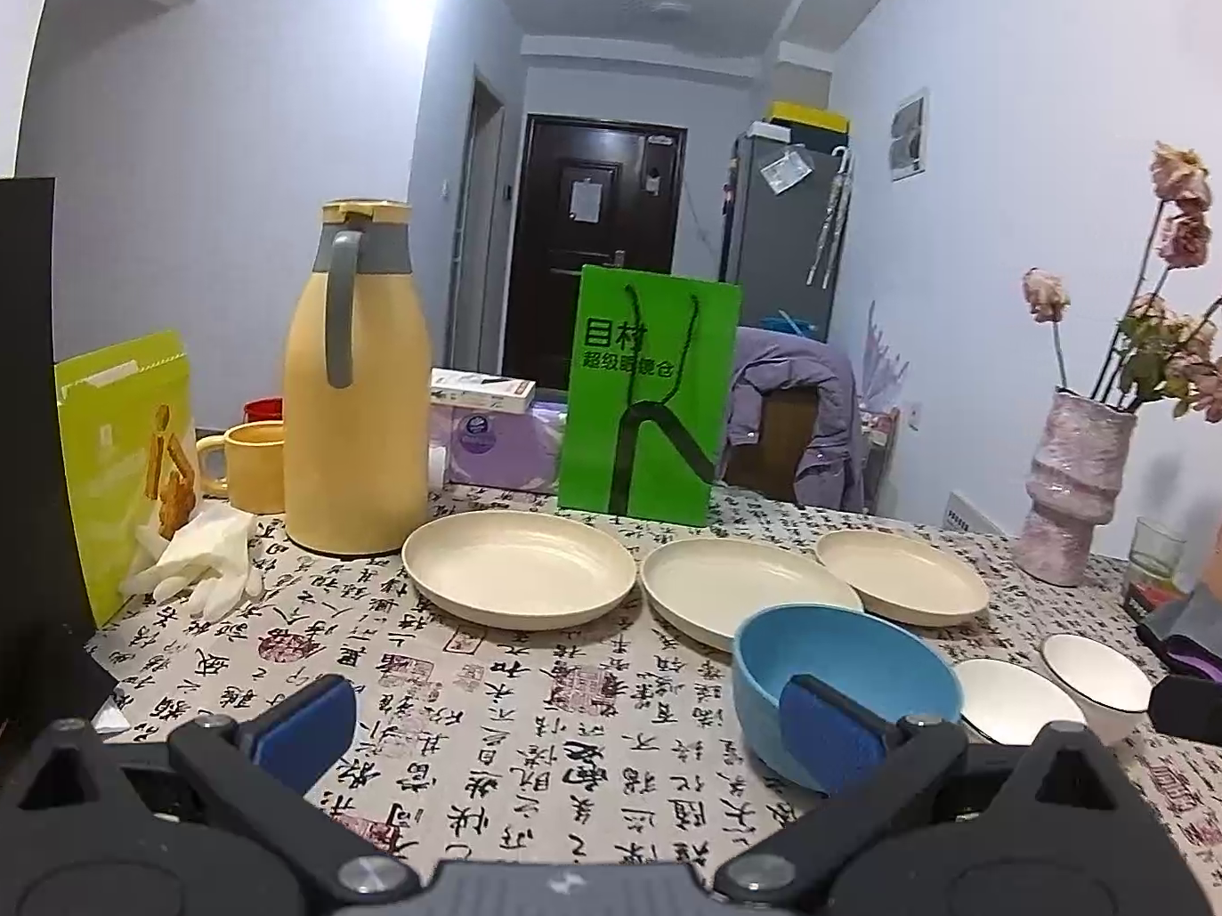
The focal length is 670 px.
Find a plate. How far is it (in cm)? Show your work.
Pixel: (495, 569)
Endpoints: (405, 570), (635, 570)
Size in the image = 635 - 405 = 230 px
Real size ≈ 20.2 cm
Distance = focal length × real size / size in the image = 670 × 20.2 / 230 = 58.8 cm
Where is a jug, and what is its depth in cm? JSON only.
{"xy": [357, 348], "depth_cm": 53.0}
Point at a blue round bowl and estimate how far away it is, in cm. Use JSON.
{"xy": [881, 665], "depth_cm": 42.0}
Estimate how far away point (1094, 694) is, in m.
0.424
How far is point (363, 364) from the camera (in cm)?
53.6
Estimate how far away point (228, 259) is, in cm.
280.3
